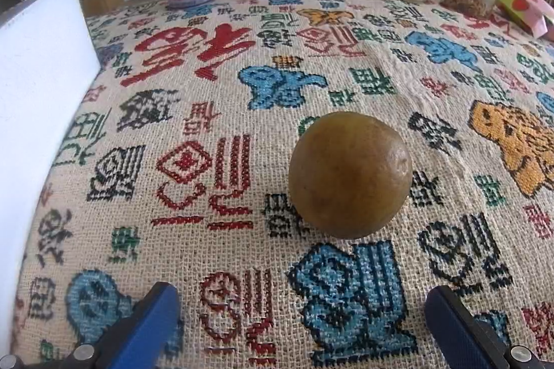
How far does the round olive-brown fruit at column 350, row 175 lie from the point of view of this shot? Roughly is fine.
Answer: 10 centimeters from the camera.
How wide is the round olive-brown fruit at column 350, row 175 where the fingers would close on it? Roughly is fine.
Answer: Just about 5 centimeters.
